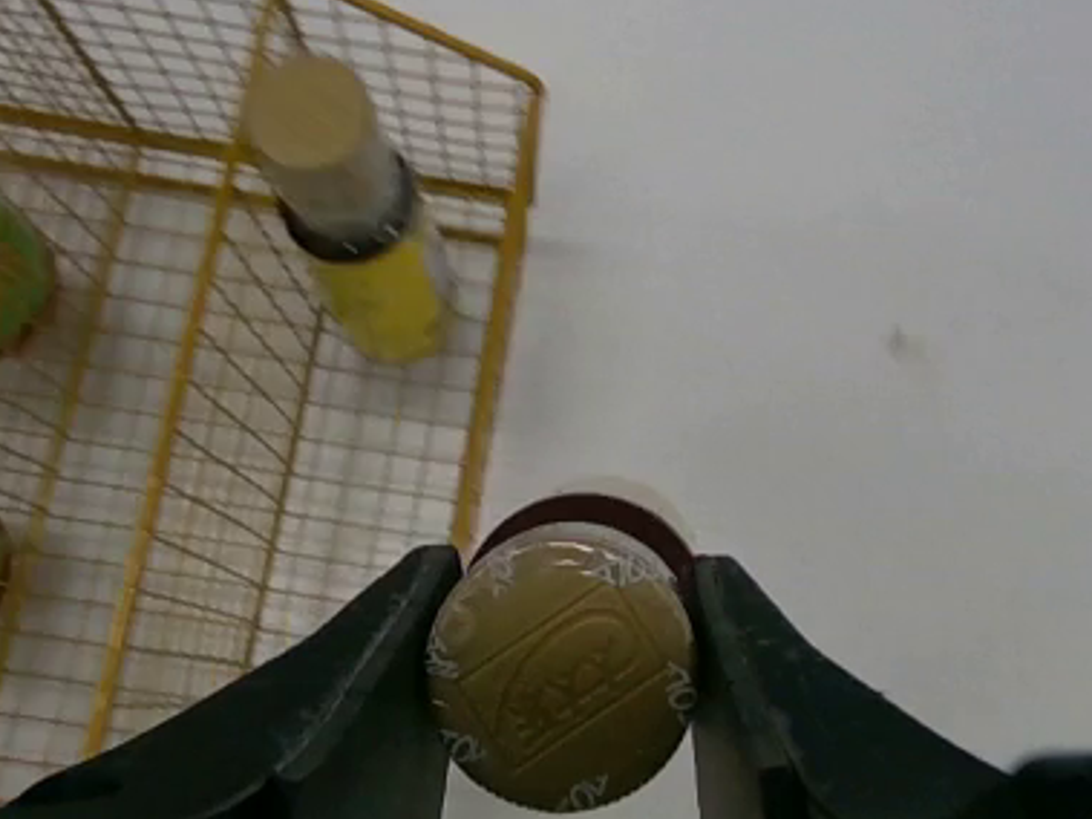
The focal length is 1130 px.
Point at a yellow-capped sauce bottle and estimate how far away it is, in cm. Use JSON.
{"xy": [352, 203], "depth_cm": 26.8}
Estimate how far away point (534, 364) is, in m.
0.437
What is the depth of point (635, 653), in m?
0.117
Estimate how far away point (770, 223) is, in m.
0.460
